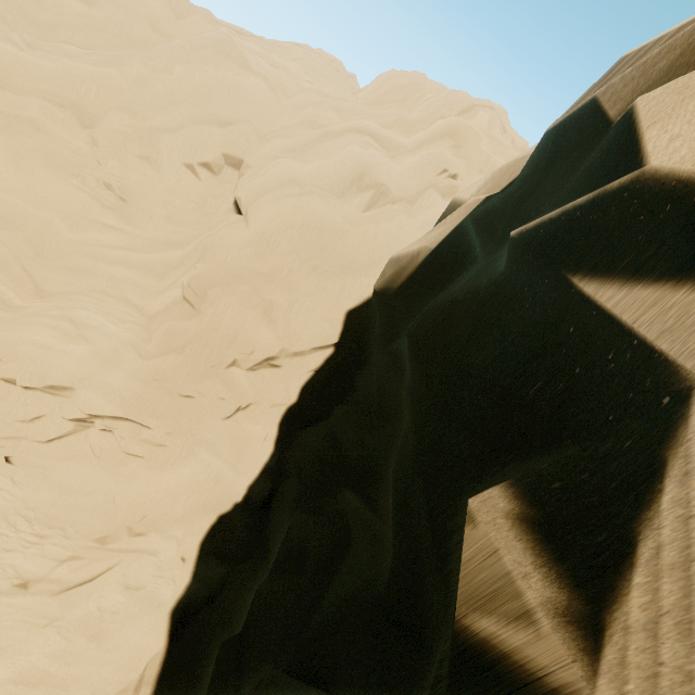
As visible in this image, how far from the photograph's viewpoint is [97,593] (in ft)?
25.1

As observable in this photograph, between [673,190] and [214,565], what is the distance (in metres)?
11.0

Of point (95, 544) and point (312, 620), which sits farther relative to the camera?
point (95, 544)

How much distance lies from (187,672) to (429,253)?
8844mm

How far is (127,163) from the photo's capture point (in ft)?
36.3

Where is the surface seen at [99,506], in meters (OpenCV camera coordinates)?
(-6.73, 4.31, 9.42)

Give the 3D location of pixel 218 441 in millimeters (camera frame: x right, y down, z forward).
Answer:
(-3582, 2614, 9672)

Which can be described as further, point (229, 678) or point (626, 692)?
point (229, 678)

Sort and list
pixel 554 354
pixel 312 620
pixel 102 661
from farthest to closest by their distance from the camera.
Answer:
pixel 102 661
pixel 312 620
pixel 554 354

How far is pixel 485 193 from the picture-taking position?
525 cm

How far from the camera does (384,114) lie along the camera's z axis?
11.7m

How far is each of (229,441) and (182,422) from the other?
1.38m

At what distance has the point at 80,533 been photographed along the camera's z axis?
9.05 m

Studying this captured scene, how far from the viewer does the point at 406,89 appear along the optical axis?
12.9m

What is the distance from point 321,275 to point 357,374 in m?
3.35

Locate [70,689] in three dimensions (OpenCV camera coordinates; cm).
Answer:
(-542, 668, 679)

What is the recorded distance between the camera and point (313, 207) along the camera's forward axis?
932cm

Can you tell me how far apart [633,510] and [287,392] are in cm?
997

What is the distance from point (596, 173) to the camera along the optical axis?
164cm

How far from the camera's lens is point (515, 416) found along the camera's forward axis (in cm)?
170

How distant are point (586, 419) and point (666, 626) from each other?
68 cm

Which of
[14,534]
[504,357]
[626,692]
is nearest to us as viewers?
[626,692]
